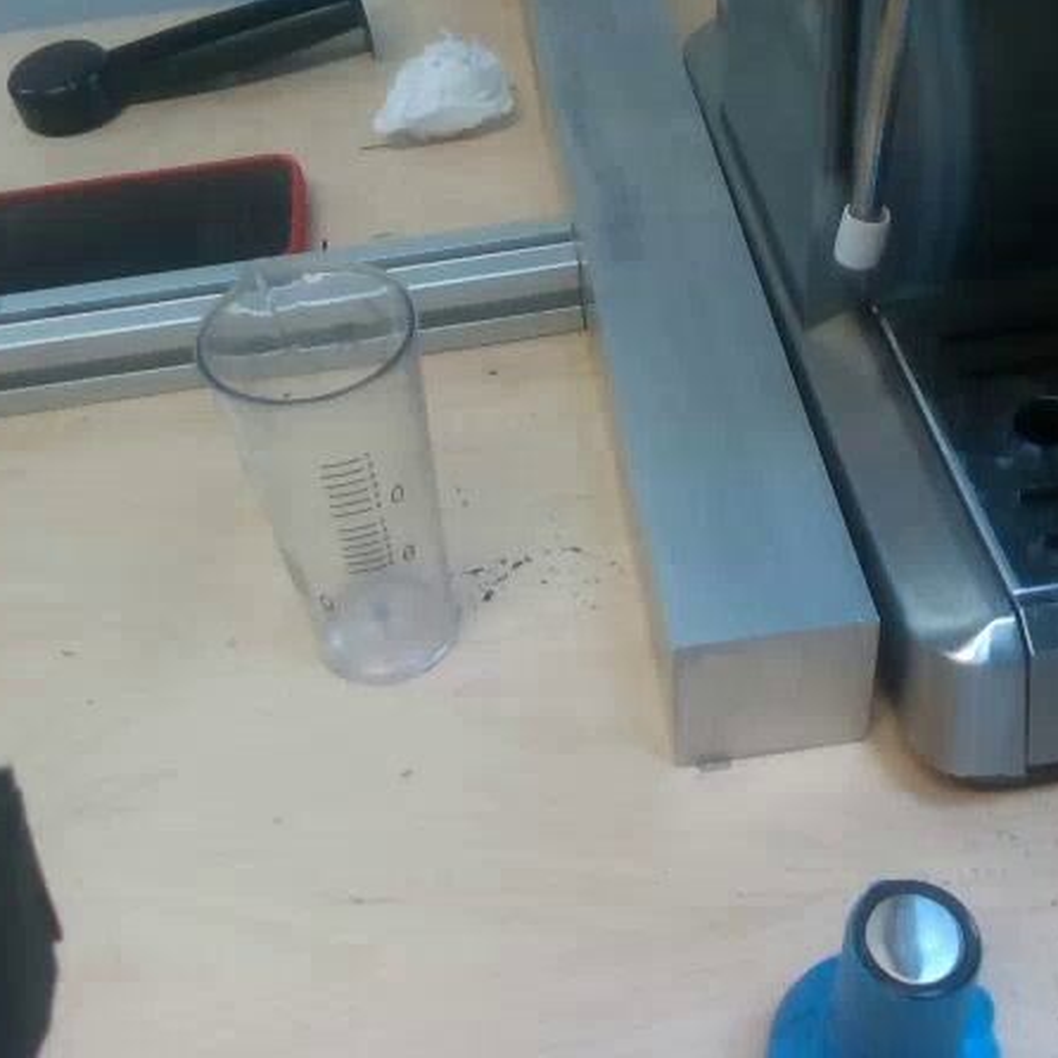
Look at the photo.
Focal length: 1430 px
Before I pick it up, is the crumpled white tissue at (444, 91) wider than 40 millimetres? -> Yes.
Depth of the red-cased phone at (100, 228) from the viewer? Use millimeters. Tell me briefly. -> From the lens, the red-cased phone at (100, 228) is about 546 millimetres away.
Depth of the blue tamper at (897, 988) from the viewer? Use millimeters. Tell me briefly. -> The estimated depth of the blue tamper at (897, 988) from the camera is 273 millimetres.
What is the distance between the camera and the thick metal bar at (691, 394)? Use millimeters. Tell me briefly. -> From the lens, the thick metal bar at (691, 394) is about 405 millimetres away.
